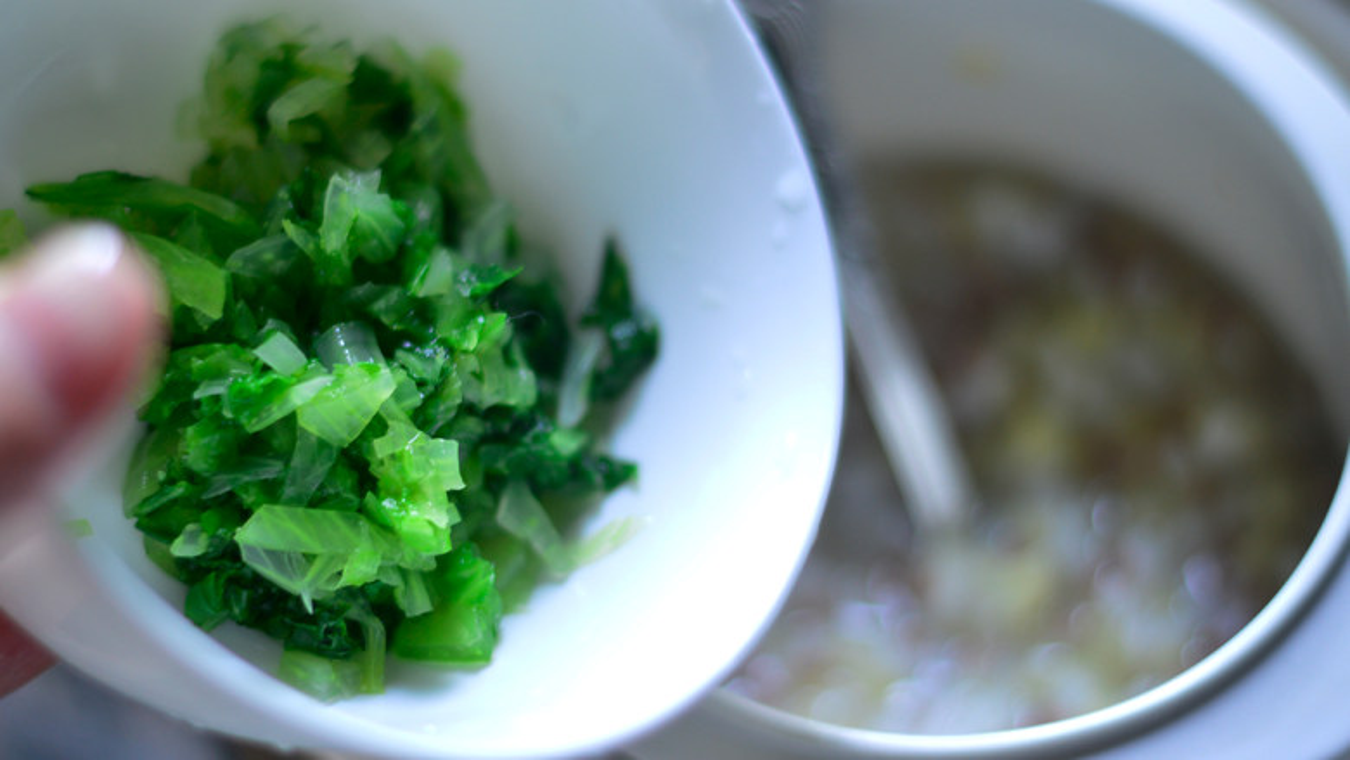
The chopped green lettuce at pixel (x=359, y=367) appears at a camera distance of 8.1 inches.
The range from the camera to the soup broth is 12.8 inches.
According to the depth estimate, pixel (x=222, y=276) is 8.2 inches from the camera.
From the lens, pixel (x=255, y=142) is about 8.9 inches away.
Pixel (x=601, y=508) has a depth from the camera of 9.2 inches.
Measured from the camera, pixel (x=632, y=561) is 8.8 inches away.
